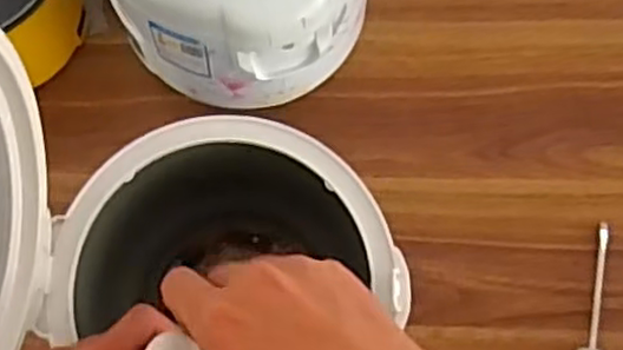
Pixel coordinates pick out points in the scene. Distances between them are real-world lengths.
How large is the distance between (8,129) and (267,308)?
195 mm

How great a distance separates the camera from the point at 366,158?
678 mm

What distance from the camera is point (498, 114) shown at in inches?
27.45

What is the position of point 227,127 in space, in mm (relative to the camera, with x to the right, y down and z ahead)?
(-54, -30, 503)

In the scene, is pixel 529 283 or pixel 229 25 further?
pixel 529 283

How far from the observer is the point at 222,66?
22.86 inches

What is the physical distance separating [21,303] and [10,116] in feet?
0.34

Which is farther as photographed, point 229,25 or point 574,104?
point 574,104

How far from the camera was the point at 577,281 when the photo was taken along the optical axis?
0.65 meters

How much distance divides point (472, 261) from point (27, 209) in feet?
1.18

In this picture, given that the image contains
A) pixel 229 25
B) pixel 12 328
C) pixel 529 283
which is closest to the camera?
pixel 12 328

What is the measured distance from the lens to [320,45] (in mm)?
570

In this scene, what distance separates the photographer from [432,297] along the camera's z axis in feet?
2.14

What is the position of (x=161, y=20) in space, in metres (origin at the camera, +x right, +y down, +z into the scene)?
(-0.103, -0.105, 0.531)

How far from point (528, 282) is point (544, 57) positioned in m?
0.20

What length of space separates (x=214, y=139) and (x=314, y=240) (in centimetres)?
12.2

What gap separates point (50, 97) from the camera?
0.69 m

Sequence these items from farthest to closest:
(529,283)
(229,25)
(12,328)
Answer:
(529,283)
(229,25)
(12,328)

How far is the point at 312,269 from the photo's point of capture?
36.2cm

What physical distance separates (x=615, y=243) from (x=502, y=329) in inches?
4.74

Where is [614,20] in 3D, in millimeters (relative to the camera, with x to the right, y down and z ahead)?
(268, -139, 731)

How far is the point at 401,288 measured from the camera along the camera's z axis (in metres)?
0.47
